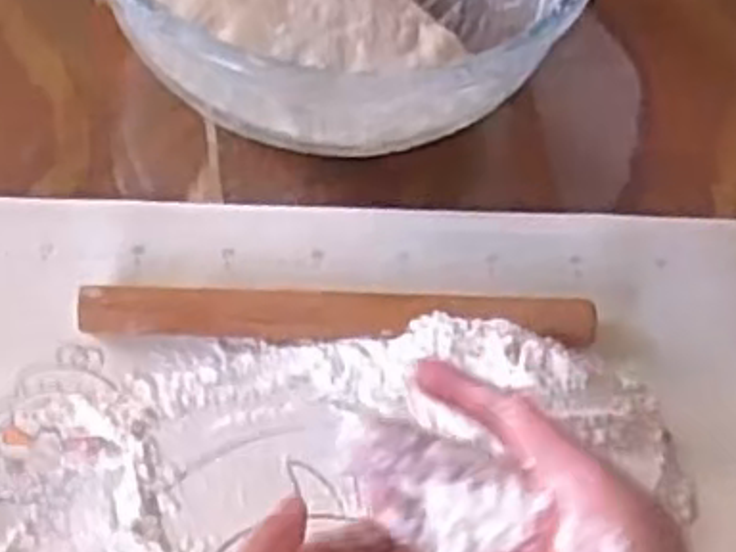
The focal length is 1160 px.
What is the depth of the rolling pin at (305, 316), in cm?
61.3
